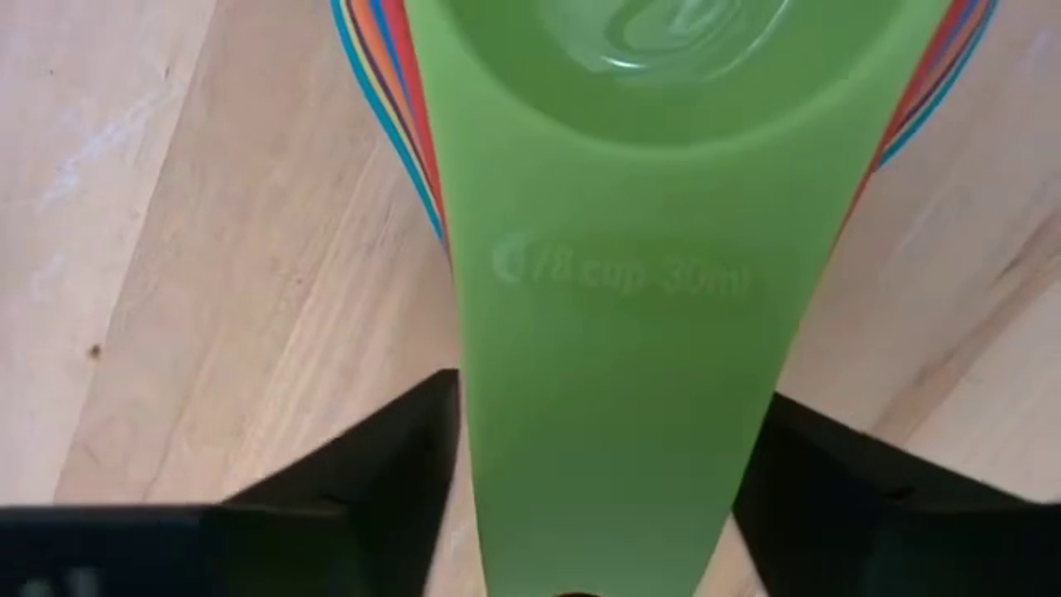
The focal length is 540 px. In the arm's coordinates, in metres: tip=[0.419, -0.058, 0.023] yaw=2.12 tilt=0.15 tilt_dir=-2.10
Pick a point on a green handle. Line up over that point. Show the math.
Green handle: at (614, 382)
Spot straight below the gripper: (583, 397)
Error right in the image ≈ 0.003 m
Error up in the image ≈ 0.018 m
Image right, in the arm's axes = (cos(yaw), sin(yaw)) = (cos(2.12), sin(2.12)) = (-0.522, 0.853)
Image up, in the arm's axes = (-sin(yaw), cos(yaw)) = (-0.853, -0.522)
Move = error right * image right + error up * image up = 0.003 * (-0.522, 0.853) + 0.018 * (-0.853, -0.522) = (-0.017, -0.007) m
Target = tip + move = (0.419, -0.058) + (-0.017, -0.007) = (0.402, -0.065) m
Length of the move = sqrt((-0.017)^2 + (-0.007)^2) = 0.018 m
Lined up to begin with (within 0.02 m)? 0.018 < 0.02, so yes
